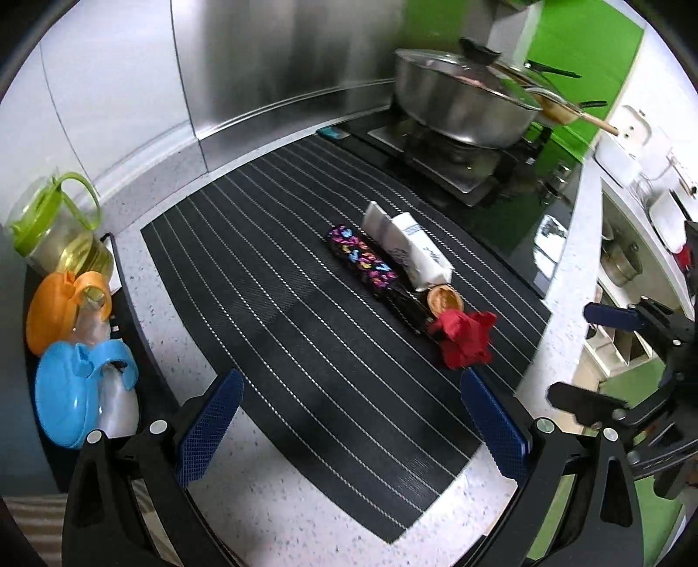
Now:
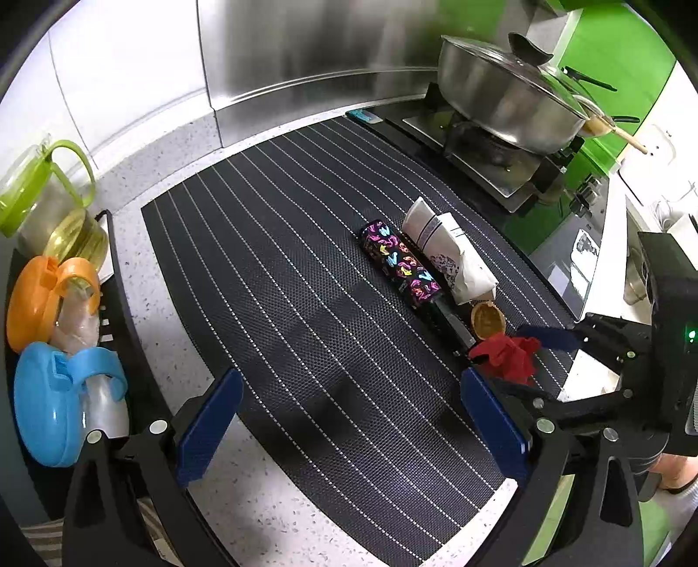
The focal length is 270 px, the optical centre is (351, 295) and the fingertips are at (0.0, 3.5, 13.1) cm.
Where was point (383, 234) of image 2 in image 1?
[345, 236]
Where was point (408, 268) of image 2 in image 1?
[367, 262]
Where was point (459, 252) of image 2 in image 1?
[409, 244]
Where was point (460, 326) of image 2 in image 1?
[418, 307]
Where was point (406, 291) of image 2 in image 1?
[368, 281]
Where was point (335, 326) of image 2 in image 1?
[311, 317]
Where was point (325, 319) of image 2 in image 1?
[301, 312]
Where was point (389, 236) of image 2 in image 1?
[351, 237]
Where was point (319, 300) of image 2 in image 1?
[296, 295]
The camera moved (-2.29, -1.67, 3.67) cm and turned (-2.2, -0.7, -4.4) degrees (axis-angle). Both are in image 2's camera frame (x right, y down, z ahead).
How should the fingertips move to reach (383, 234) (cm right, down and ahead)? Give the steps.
Same point in image 1: (345, 236)
Lens distortion: small
With the camera's turn undone = (345, 236) rotated by (2.2, 0.7, 4.4) degrees = (353, 225)
Parallax in x = 353 - 383 = -30 px
Pixels from centre = 353 - 351 = 2 px
Depth = (focal length × move right - pixels from centre × move ahead) / parallax = (270 × (-2.29) - 2 × 3.67) / (-30) = (-618.3 - 7.34) / (-30) = -625.64 / (-30) = 20.9 cm
Right of the camera ≈ 2.5 cm
Down from the camera ≈ -4.9 cm
Offset = (right, down, depth) - fingertips = (2.5, -4.9, 20.9) - (0.0, 3.5, 13.1) = (2.5, -8.4, 7.8) cm
Is that point where the fingertips would close? no
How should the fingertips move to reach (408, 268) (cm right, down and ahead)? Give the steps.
Same point in image 1: (367, 262)
Lens distortion: small
With the camera's turn undone = (367, 262) rotated by (2.2, 0.7, 4.4) degrees = (373, 253)
Parallax in x = 373 - 408 = -35 px
Pixels from centre = 373 - 351 = 22 px
Depth = (focal length × move right - pixels from centre × move ahead) / parallax = (270 × (-2.29) - 22 × 3.67) / (-35) = (-618.3 - 80.74) / (-35) = -699.04 / (-35) = 20.0 cm
Right of the camera = (x - centre x) × depth / focal length = (408 - 351) × 20.0 / 270 = 4.2 cm
Down from the camera = (y - centre y) × depth / focal length = (268 - 295) × 20.0 / 270 = -2.0 cm
Offset = (right, down, depth) - fingertips = (4.2, -2.0, 20.0) - (0.0, 3.5, 13.1) = (4.2, -5.5, 6.9) cm
Is that point where the fingertips would close? no
